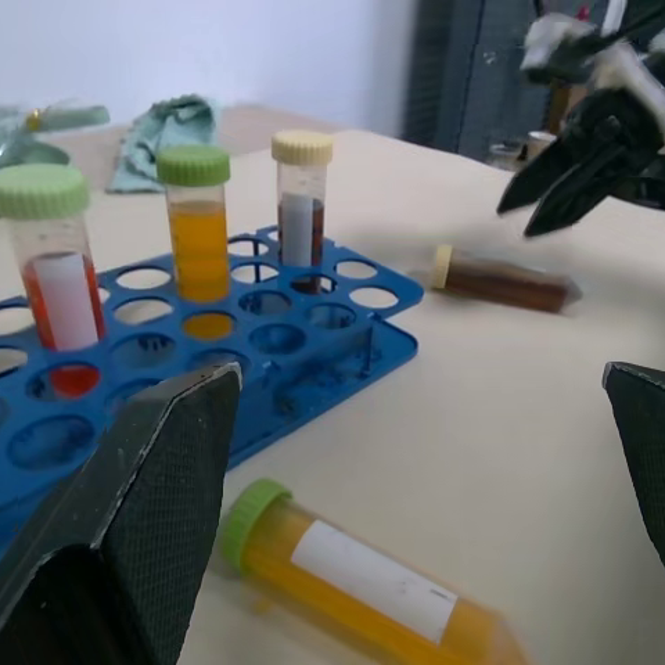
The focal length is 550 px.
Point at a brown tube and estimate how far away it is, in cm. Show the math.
Pixel: (503, 283)
Edge pixels: (436, 265), (571, 302)
Size in pixels = sqrt((571 - 436)**2 + (302 - 265)**2) = 140 px
True size ~ 10.1 cm
Depth = focal length * true size / size in pixels = 550 * 10.1 / 140 = 39.7 cm
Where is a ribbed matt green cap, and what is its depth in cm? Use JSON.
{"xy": [29, 190], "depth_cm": 20.0}
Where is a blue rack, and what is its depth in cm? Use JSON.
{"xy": [306, 349], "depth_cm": 26.1}
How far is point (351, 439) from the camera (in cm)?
26.7
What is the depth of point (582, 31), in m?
0.352
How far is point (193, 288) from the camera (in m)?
0.283
